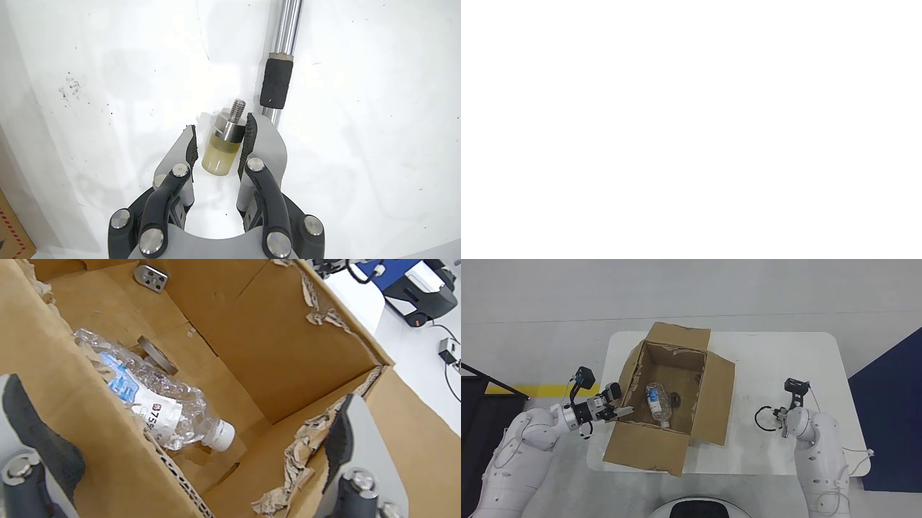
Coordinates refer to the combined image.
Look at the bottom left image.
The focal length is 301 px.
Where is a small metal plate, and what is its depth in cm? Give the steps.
Pixel: (150, 277)
Endpoints: (134, 269), (165, 285)
Size in pixels = sqrt((165 - 134)^2 + (285 - 269)^2) = 35 px
True size ≈ 4.3 cm
Depth = focal length * true size / size in pixels = 301 * 4.3 / 35 = 37.0 cm
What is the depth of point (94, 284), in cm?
36.0
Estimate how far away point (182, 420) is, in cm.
27.0
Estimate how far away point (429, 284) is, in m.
2.127
